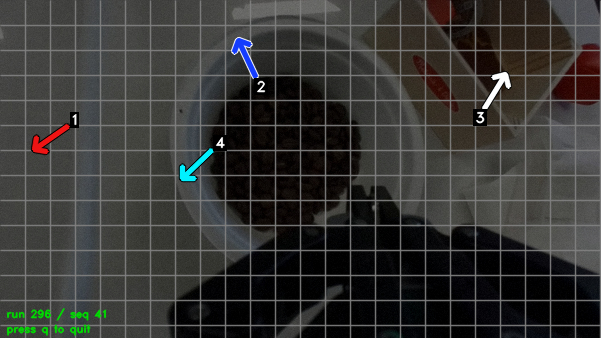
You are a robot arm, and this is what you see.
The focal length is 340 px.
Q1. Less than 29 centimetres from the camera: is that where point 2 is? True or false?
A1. true

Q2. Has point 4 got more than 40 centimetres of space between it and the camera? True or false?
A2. false

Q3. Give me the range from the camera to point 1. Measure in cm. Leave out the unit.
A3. 19.4

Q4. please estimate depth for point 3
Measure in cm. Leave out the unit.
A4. 32.8

